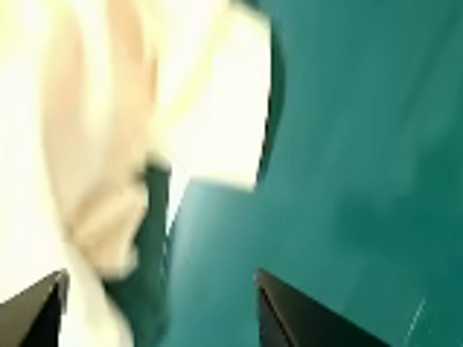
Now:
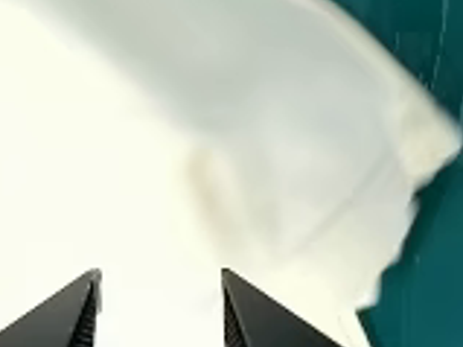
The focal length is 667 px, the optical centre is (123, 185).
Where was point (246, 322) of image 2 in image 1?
on the gripper
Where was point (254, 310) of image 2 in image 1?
on the gripper
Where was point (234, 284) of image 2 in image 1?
on the gripper
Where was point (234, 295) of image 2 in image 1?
on the gripper
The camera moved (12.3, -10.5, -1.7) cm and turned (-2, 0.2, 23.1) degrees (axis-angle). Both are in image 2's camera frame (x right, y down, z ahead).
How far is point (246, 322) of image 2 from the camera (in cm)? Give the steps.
Match in image 1: it moves with the camera, so can't triangulate
Estimated depth ≈ 13.4 cm
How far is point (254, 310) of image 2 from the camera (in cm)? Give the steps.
Match in image 1: it moves with the camera, so can't triangulate
Estimated depth ≈ 13.7 cm
